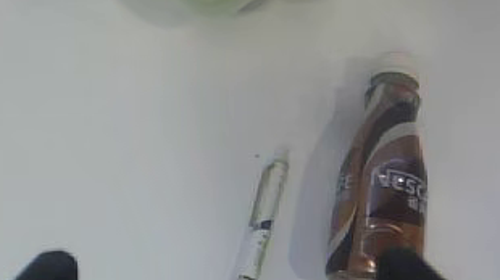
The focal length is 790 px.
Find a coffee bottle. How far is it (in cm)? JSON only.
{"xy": [383, 181], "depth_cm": 48.5}
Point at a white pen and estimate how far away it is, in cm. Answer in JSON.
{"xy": [271, 181], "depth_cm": 53.1}
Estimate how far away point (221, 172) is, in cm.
54.0
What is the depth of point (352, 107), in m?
0.566
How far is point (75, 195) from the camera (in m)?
0.527
